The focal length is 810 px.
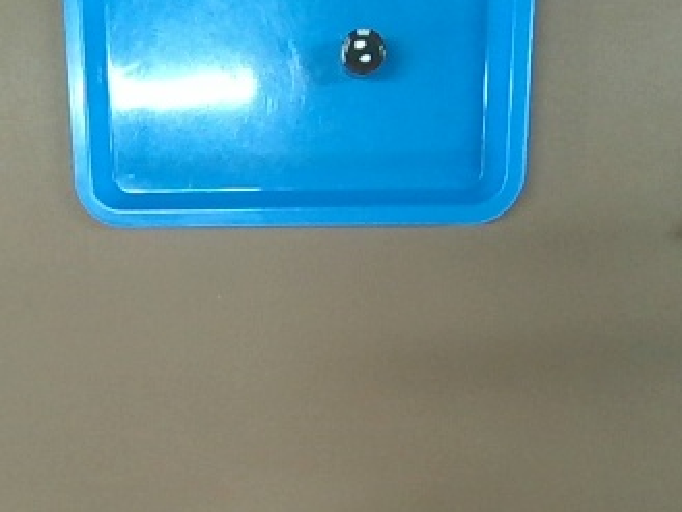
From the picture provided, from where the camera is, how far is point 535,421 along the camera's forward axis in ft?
2.175

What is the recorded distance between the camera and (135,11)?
609 millimetres

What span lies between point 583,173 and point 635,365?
0.158 metres

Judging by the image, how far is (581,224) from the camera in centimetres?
64.2

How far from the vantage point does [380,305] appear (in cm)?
64.6

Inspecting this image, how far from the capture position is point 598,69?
0.627m

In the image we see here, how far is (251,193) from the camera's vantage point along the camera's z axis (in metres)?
0.627

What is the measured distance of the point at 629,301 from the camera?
65.1cm

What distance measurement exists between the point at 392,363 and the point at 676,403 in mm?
226

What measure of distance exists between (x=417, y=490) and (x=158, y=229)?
0.995 ft

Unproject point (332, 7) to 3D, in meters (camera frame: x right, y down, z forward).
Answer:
(-0.008, -0.183, 0.614)

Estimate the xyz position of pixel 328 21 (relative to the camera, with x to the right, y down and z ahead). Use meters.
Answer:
(-0.011, -0.173, 0.616)

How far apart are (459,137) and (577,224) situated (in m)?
0.113

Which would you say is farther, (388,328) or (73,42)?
(388,328)

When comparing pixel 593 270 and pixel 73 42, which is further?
pixel 593 270

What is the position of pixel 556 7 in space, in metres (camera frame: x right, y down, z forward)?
(0.153, -0.178, 0.620)

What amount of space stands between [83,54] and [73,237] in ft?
0.466

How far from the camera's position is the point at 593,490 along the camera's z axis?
672 mm

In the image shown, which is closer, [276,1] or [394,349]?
[276,1]

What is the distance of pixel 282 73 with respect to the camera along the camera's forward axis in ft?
2.031

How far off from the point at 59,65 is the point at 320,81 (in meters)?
0.202
